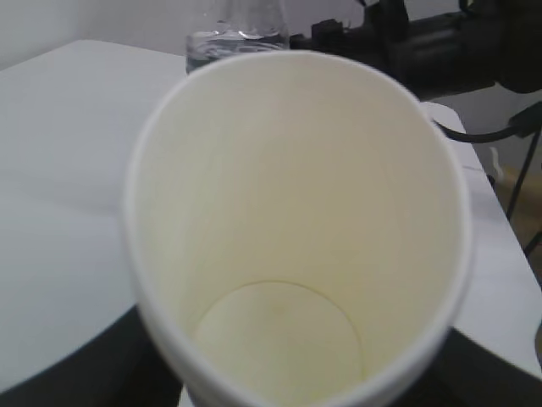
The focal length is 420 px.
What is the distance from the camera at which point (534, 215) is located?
1438 millimetres

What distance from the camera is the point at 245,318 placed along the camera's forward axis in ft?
0.465

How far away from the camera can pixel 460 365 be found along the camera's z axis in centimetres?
6.8

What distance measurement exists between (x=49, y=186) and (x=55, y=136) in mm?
86

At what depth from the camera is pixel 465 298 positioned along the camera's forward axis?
285 millimetres

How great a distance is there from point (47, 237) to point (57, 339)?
0.270ft

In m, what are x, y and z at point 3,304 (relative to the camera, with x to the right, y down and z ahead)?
(-0.145, 0.062, 0.228)

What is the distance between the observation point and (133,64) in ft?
1.870

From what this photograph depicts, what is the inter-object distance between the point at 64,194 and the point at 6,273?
81mm

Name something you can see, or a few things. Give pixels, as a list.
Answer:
- cup [296, 230]

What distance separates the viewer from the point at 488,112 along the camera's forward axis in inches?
59.54

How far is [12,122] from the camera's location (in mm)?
391

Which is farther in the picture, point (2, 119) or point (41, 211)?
point (2, 119)

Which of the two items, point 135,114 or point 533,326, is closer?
point 533,326

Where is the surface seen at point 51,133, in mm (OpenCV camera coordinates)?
(-202, -52, 387)

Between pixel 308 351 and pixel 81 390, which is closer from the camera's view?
pixel 81 390

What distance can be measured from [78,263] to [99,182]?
92mm

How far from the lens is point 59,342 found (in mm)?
215
